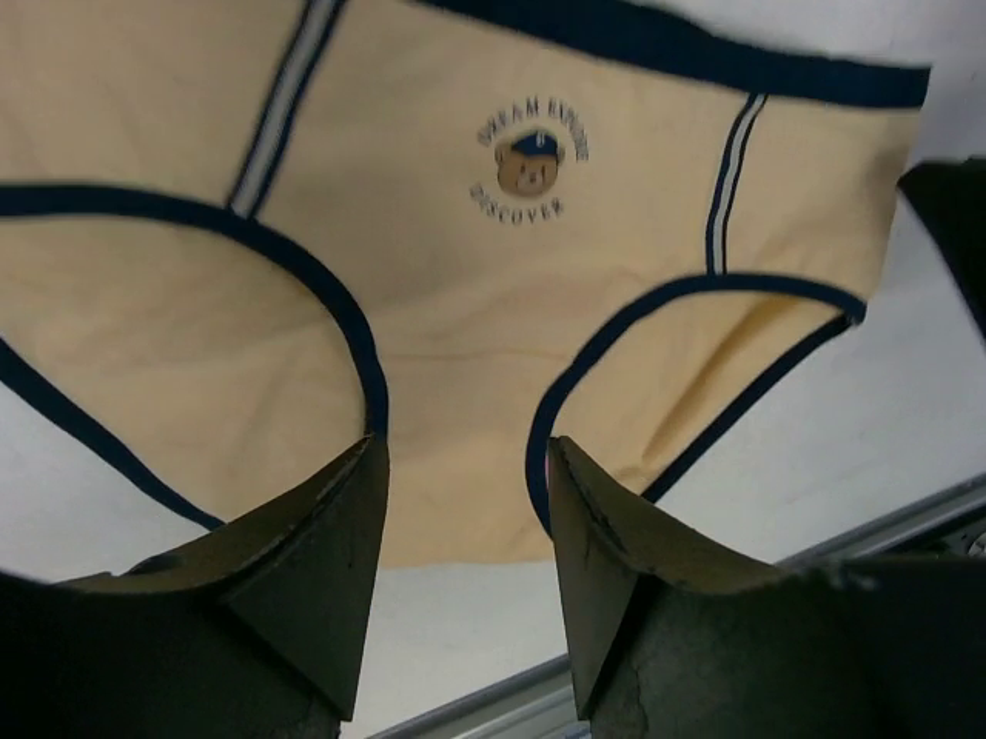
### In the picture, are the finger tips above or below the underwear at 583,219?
below

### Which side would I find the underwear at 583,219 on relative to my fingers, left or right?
right

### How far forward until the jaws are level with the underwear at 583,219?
0.094 meters

